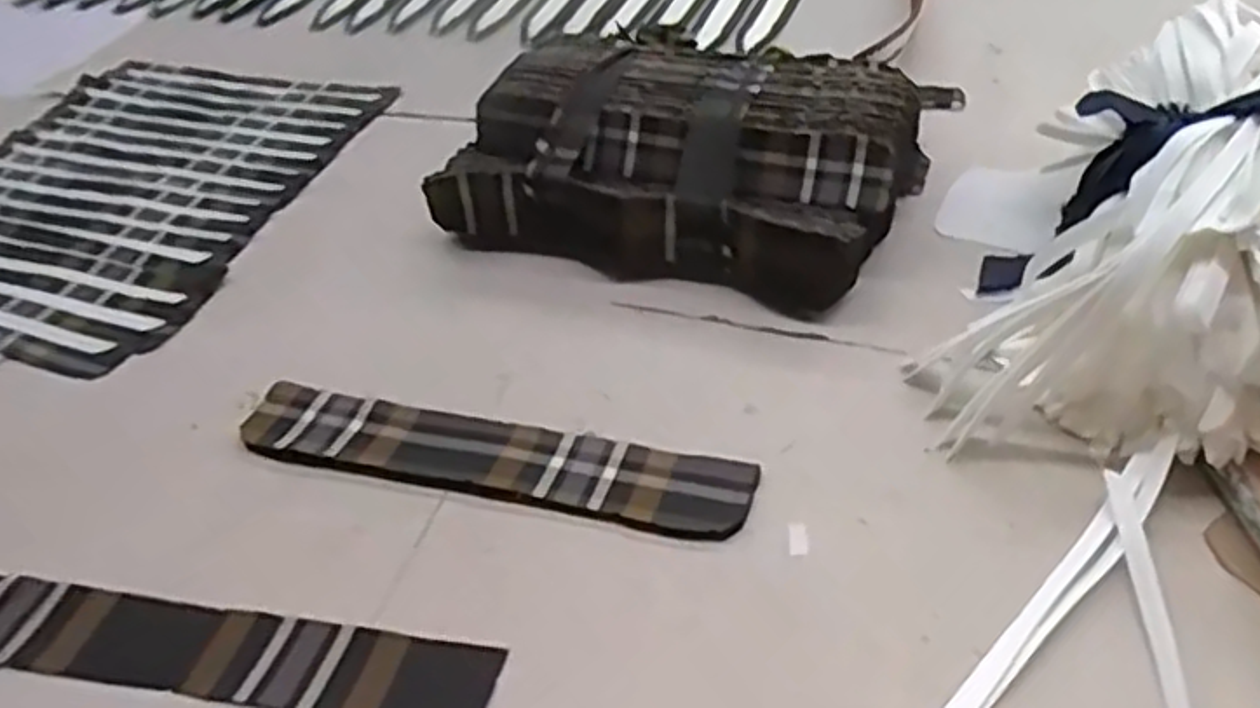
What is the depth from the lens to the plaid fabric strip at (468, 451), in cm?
48.5
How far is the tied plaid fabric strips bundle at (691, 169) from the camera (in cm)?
62.6
